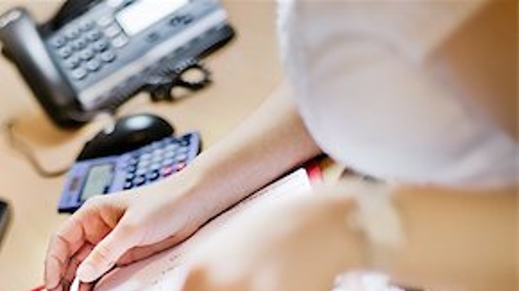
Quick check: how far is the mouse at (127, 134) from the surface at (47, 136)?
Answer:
0.6 feet
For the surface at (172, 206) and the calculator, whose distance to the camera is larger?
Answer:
the calculator
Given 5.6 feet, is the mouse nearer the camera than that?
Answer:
yep
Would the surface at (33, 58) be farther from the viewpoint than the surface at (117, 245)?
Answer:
yep
